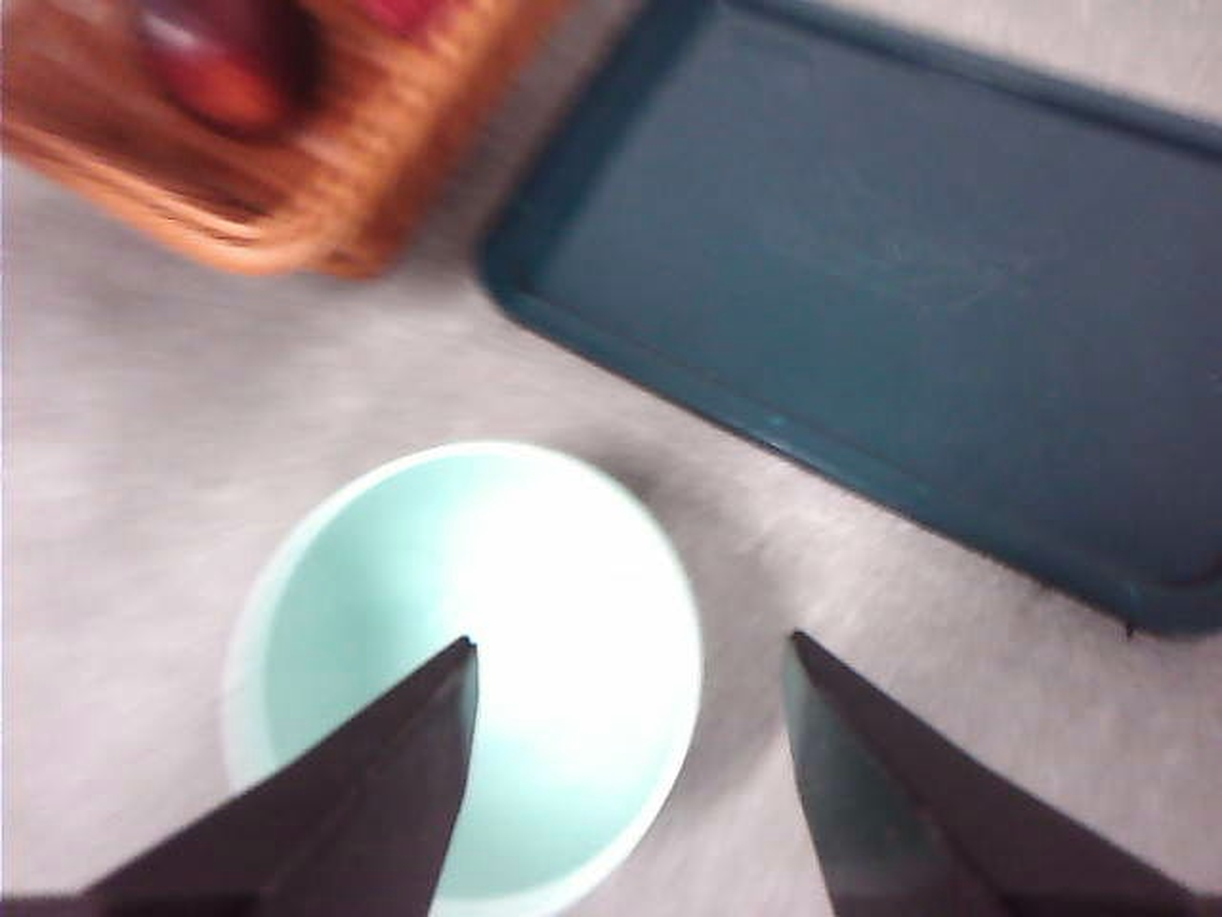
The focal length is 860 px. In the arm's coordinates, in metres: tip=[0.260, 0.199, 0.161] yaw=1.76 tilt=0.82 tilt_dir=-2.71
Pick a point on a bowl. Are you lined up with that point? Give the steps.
Bowl: pixel (554, 650)
Spot straight below the gripper: (743, 750)
Error right in the picture ~ -0.057 m
Error up in the picture ~ 0.029 m
Picture right, in the arm's axes = (cos(yaw), sin(yaw)) = (cos(1.76), sin(1.76)) = (-0.188, 0.982)
Picture up, in the arm's axes = (-sin(yaw), cos(yaw)) = (-0.982, -0.188)
Move = error right * picture right + error up * picture up = -0.057 * (-0.188, 0.982) + 0.029 * (-0.982, -0.188) = (-0.018, -0.061) m
New position = tip + move = (0.260, 0.199) + (-0.018, -0.061) = (0.242, 0.138) m
Length of the move = sqrt((-0.018)**2 + (-0.061)**2) = 0.064 m
Lined up (within 0.02 m)? 0.064 >= 0.02, so no
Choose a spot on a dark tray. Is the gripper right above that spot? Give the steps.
Dark tray: pixel (898, 287)
Spot straight below the gripper: (743, 750)
Error right in the picture ~ 0.057 m
Error up in the picture ~ 0.140 m
Picture right, in the arm's axes = (cos(yaw), sin(yaw)) = (cos(1.76), sin(1.76)) = (-0.188, 0.982)
Picture up, in the arm's axes = (-sin(yaw), cos(yaw)) = (-0.982, -0.188)
Move = error right * picture right + error up * picture up = 0.057 * (-0.188, 0.982) + 0.140 * (-0.982, -0.188) = (-0.148, 0.030) m
New position = tip + move = (0.260, 0.199) + (-0.148, 0.030) = (0.112, 0.229) m
Length of the move = sqrt((-0.148)**2 + 0.030**2) = 0.151 m
Lined up (within 0.02 m)? 0.151 >= 0.02, so no
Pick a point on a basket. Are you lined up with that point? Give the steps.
Basket: pixel (287, 172)
Spot straight below the gripper: (743, 750)
Error right in the picture ~ -0.164 m
Error up in the picture ~ 0.212 m
Picture right, in the arm's axes = (cos(yaw), sin(yaw)) = (cos(1.76), sin(1.76)) = (-0.188, 0.982)
Picture up, in the arm's axes = (-sin(yaw), cos(yaw)) = (-0.982, -0.188)
Move = error right * picture right + error up * picture up = -0.164 * (-0.188, 0.982) + 0.212 * (-0.982, -0.188) = (-0.177, -0.201) m
New position = tip + move = (0.260, 0.199) + (-0.177, -0.201) = (0.083, -0.002) m
Length of the move = sqrt((-0.177)**2 + (-0.201)**2) = 0.268 m
Lined up (within 0.02 m)? 0.268 >= 0.02, so no
